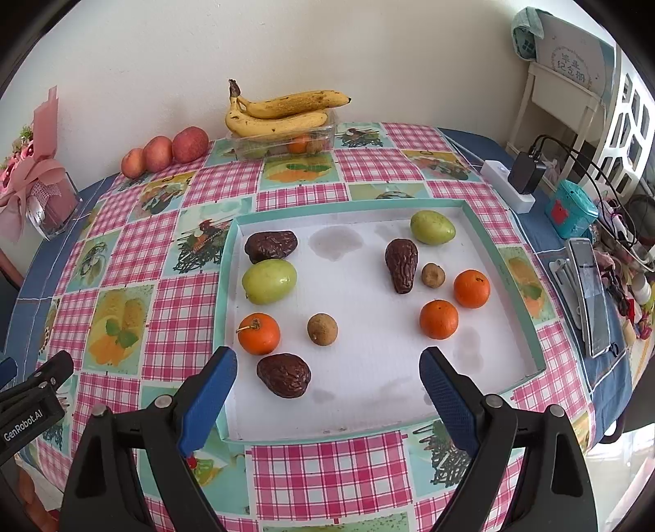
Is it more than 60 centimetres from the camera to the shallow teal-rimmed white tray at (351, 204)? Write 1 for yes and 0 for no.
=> 0
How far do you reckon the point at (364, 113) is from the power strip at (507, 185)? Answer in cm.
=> 32.0
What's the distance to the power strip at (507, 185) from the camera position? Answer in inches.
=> 12.0
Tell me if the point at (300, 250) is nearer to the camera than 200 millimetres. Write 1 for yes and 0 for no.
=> 0
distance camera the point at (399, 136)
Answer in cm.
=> 41.8
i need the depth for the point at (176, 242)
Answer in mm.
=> 279
